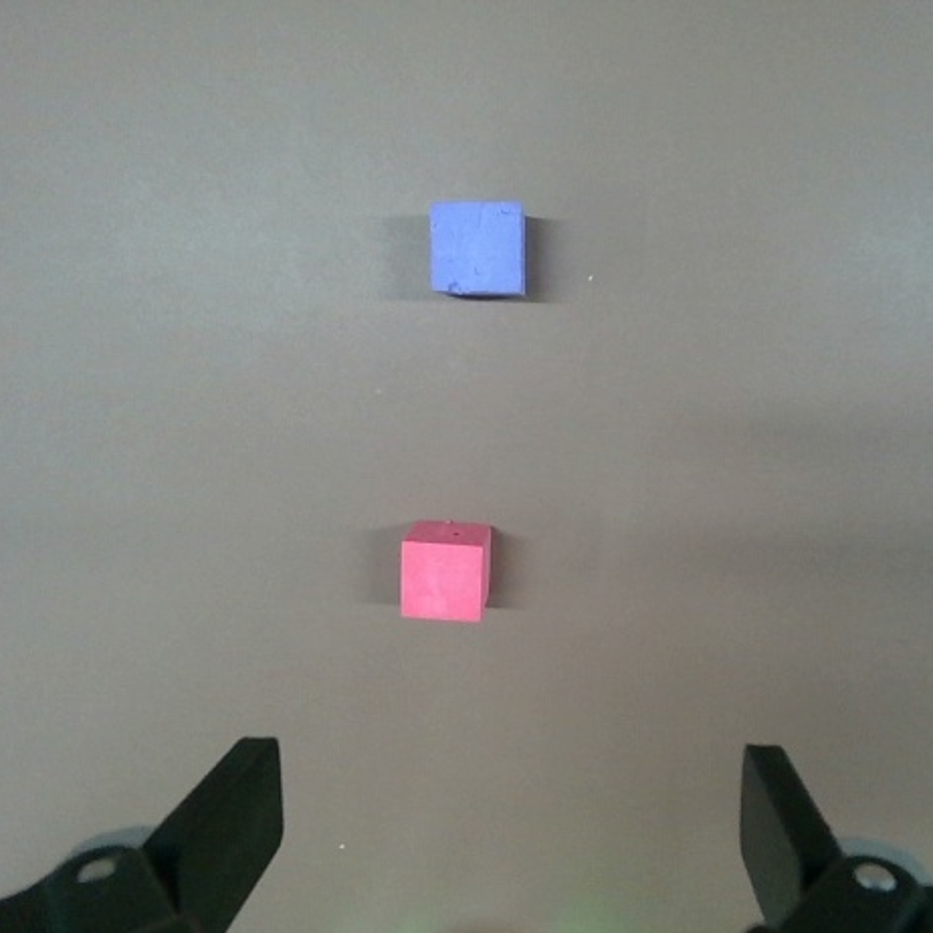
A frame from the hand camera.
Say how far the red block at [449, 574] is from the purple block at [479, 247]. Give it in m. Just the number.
0.23

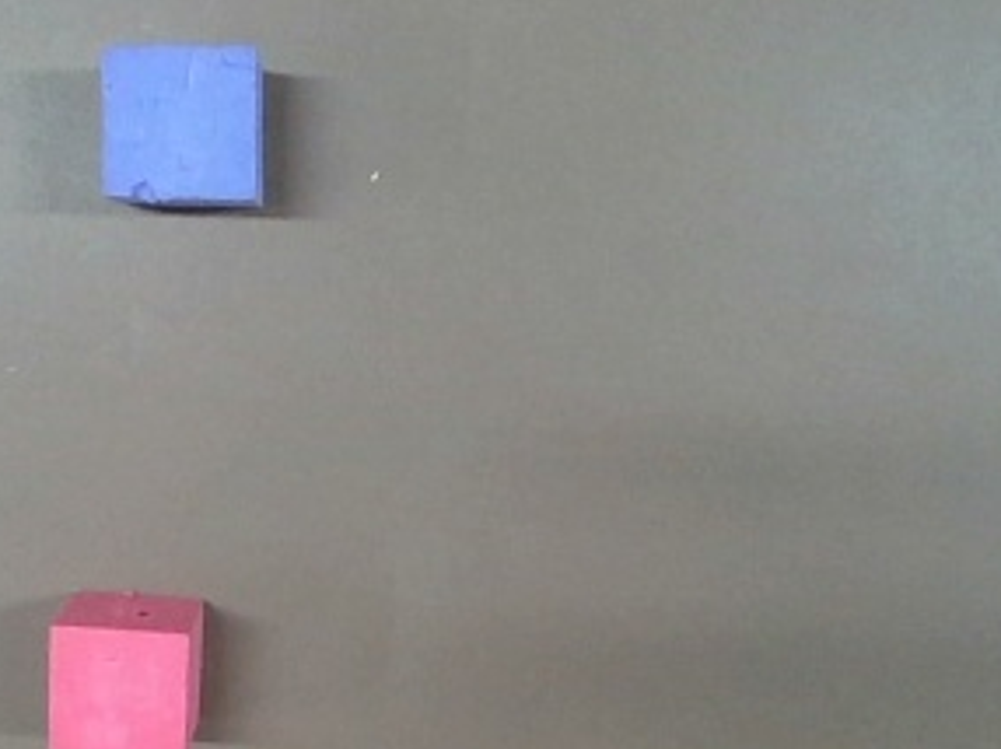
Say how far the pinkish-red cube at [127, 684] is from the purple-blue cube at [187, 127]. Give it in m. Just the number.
0.23

